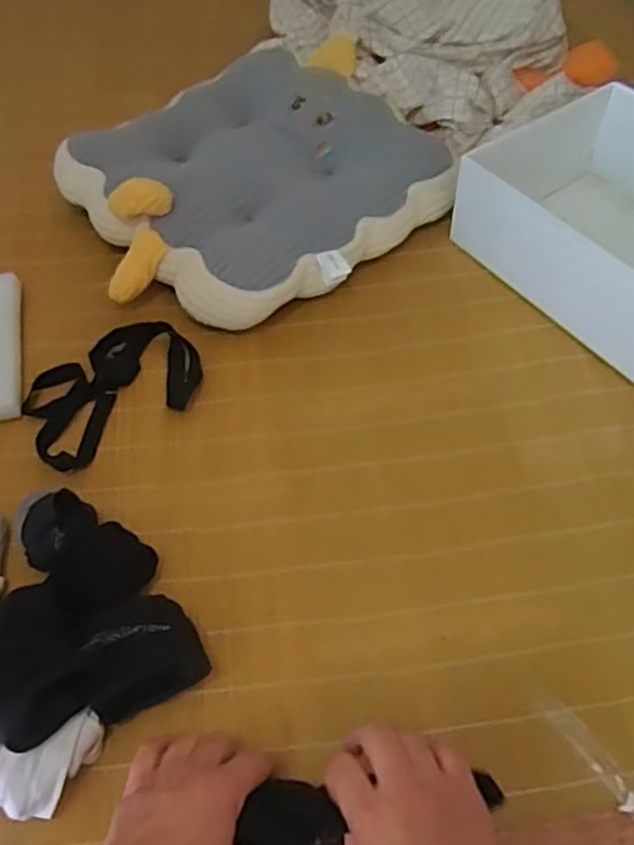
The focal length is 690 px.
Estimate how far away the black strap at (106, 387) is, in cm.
76.7
